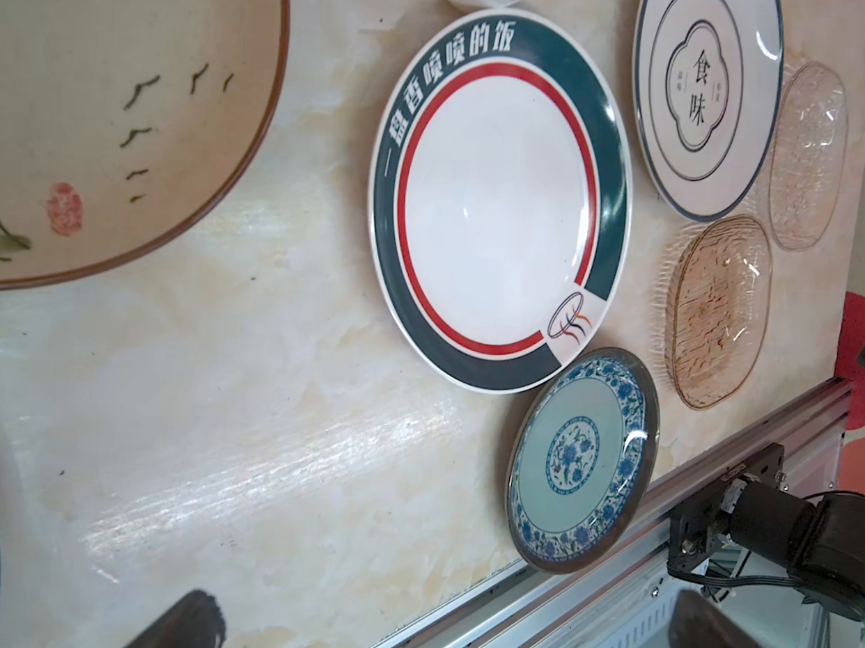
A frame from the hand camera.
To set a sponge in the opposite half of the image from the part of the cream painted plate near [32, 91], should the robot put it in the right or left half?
Right
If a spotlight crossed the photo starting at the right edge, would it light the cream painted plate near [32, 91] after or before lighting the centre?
After
